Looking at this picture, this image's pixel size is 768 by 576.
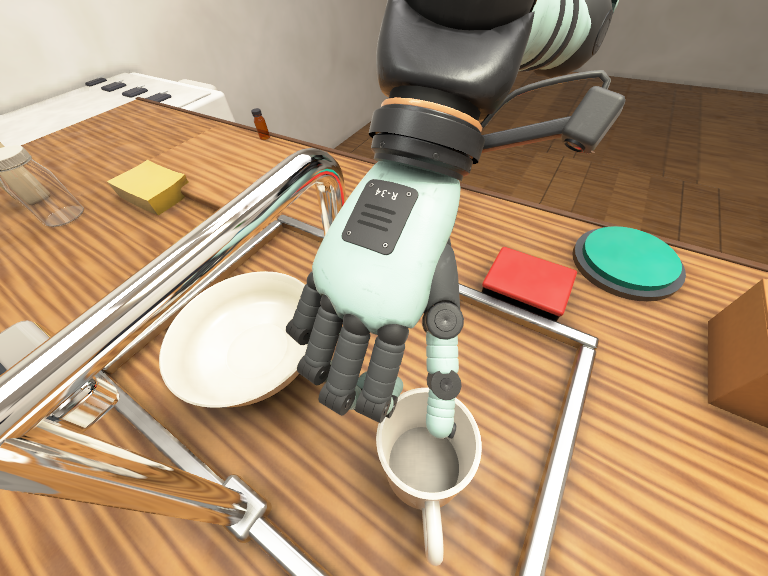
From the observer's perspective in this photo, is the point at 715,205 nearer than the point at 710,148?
Yes

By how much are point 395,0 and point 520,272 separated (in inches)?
13.14

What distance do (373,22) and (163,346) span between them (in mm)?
2927

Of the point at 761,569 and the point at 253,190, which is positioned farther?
the point at 761,569

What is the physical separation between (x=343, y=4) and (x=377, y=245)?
8.876 feet

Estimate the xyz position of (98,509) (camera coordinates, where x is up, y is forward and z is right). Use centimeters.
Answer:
(-21.5, 31.3, -27.7)

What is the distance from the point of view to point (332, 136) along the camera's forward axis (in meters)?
2.512

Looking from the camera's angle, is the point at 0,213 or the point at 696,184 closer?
the point at 0,213

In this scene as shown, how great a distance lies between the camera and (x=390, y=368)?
17.3 centimetres

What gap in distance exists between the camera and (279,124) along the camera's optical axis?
2052 millimetres

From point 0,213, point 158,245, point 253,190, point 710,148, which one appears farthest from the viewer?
point 710,148

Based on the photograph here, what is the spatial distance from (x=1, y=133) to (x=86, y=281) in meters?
0.960

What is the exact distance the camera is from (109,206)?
2.126ft

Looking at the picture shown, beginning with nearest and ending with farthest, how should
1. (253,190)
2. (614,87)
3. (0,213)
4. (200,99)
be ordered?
(253,190) → (0,213) → (200,99) → (614,87)

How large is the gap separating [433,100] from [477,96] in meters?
0.021

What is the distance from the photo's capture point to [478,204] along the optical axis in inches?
22.94

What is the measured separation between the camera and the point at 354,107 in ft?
8.548

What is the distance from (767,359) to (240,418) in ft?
1.702

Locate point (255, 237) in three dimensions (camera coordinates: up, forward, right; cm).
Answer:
(8.4, 53.4, -21.3)

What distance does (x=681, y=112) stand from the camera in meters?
2.628

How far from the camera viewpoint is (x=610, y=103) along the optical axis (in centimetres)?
15.6

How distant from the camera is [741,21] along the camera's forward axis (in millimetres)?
2569

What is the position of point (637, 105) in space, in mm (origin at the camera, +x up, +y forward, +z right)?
(1561, 2754, 2168)
